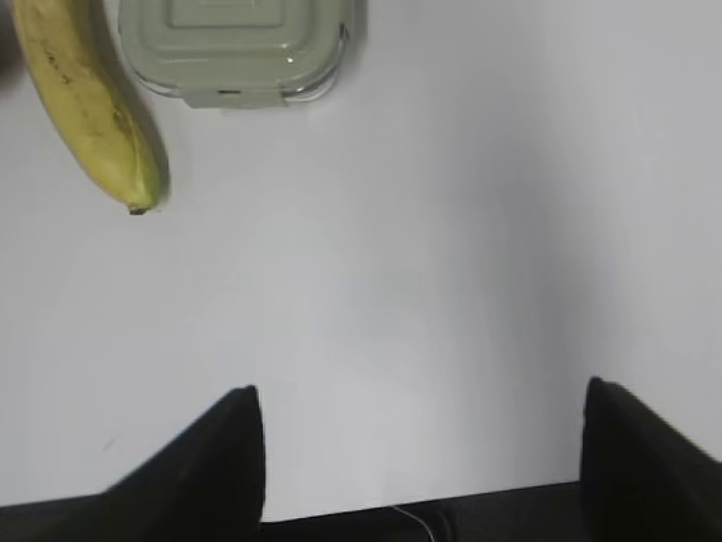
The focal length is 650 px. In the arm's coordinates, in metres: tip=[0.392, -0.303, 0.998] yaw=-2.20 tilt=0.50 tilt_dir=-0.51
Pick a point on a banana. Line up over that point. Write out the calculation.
Banana: at (86, 100)
Spot straight below the gripper: (440, 373)
Gap right in the image ≈ -0.170 m
Gap up in the image ≈ 0.135 m
Image right, in the arm's axes = (cos(yaw), sin(yaw)) = (cos(-2.20), sin(-2.20)) = (-0.589, -0.808)
Image up, in the arm's axes = (-sin(yaw), cos(yaw)) = (0.808, -0.589)
Move = gap right * image right + gap up * image up = -0.170 * (-0.589, -0.808) + 0.135 * (0.808, -0.589) = (0.209, 0.058) m
Target = tip + move = (0.392, -0.303) + (0.209, 0.058) = (0.601, -0.245) m
Length of the move = sqrt(0.209^2 + 0.058^2) = 0.217 m
Lined up before moving (within 0.02 m)? 0.217 >= 0.02, so no
